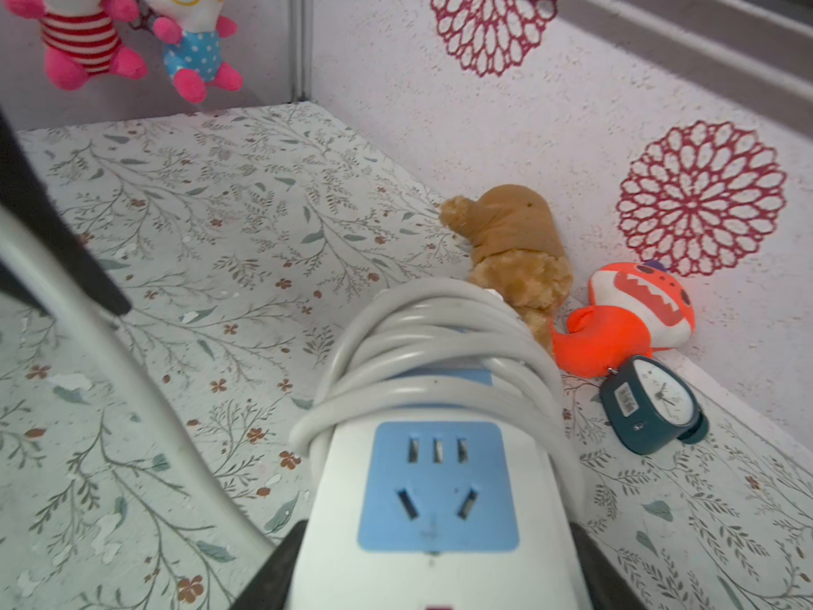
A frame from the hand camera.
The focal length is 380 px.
Operator: Seen from the camera, does the plug appear closer or farther than the brown teddy?
Robot: closer
Operator: Is the plug too wide for the fingers, given they open to 7.7cm?
Robot: no
Operator: If the robot picked up the brown teddy and carried it to the power strip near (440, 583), would that object end up farther from the camera or closer to it than where it started?
Robot: closer
Operator: Picture-wise, does getting the power strip to the brown teddy require moving it down or up?
Robot: up
Operator: Where is the brown teddy vertically in the frame compared to the plug, up or down?
Robot: up
